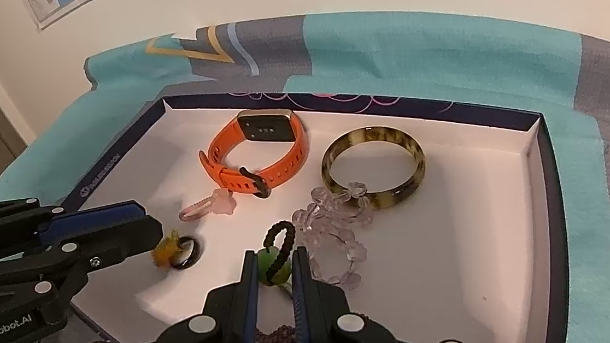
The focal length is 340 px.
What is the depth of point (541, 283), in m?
0.105
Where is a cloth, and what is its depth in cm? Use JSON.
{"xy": [399, 52], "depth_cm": 25.9}
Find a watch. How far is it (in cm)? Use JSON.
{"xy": [275, 124], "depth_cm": 22.4}
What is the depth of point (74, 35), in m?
0.516
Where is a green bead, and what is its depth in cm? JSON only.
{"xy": [265, 259], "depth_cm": 12.4}
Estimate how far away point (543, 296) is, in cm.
9.9
